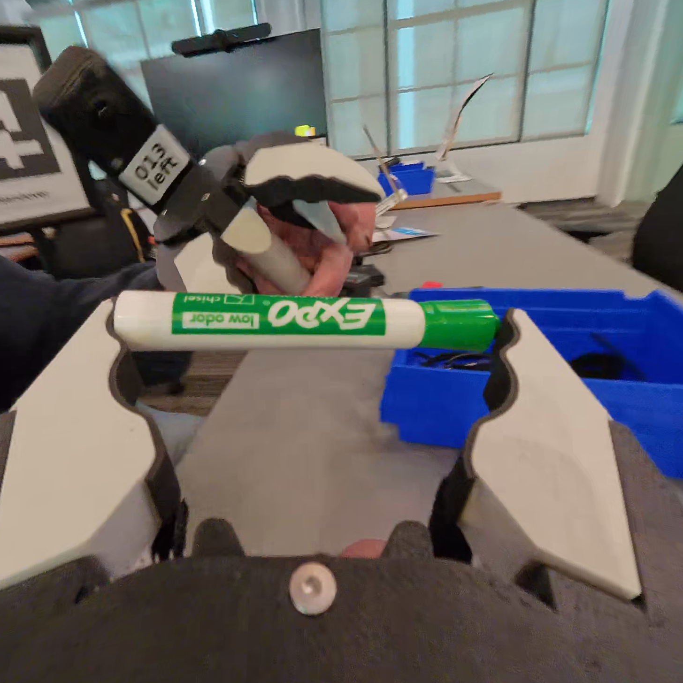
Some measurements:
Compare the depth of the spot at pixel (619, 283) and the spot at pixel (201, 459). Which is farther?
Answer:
Probably the spot at pixel (619, 283).
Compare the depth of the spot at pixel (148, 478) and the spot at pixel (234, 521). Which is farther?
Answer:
Probably the spot at pixel (234, 521).
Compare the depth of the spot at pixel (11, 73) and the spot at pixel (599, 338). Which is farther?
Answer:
Probably the spot at pixel (11, 73).
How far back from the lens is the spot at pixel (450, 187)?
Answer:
It's about 2036 millimeters away.
